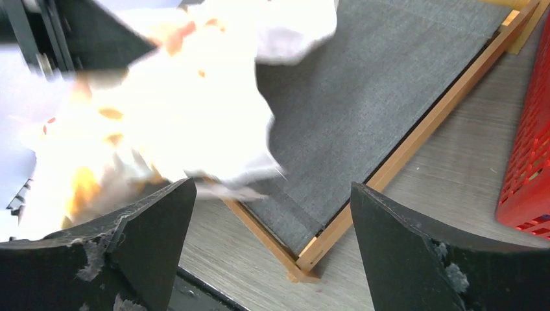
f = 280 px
What distance is the surface at (202, 230) from the camera at?
A. 29.3cm B. 80.4cm C. 133.2cm D. 48.5cm
Answer: D.
What's the camera depth reading for the surface at (321, 87)?
A. 123.7cm B. 74.6cm C. 205.2cm D. 44.9cm
Answer: D.
The surface at (321, 87) and the surface at (462, 268): distance?
A. 19.7cm B. 41.4cm C. 86.7cm D. 9.4cm
Answer: B.
How far away from the viewer does the surface at (276, 107) sit?
A. 45.8cm B. 22.6cm
Answer: A.
